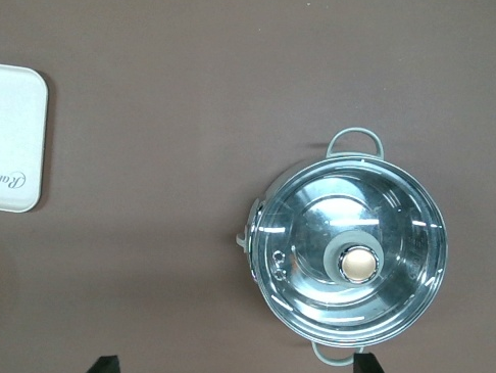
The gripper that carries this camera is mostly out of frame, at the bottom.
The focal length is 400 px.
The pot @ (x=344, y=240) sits 0.447 meters from the camera.
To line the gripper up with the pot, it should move 0.104 meters to the right and 0.000 meters up.
